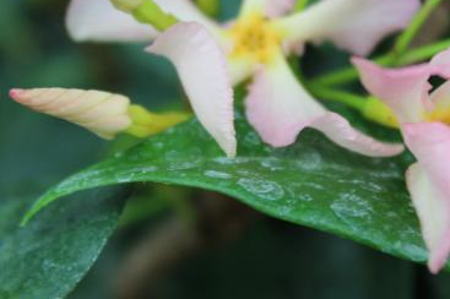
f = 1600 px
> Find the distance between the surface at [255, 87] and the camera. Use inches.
4.4 in
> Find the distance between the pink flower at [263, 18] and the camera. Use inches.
4.7 in
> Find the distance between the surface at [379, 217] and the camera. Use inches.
4.0 in
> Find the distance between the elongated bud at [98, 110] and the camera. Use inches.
4.1 in
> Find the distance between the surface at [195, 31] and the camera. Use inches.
4.0 in
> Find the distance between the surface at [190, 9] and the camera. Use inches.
4.6 in
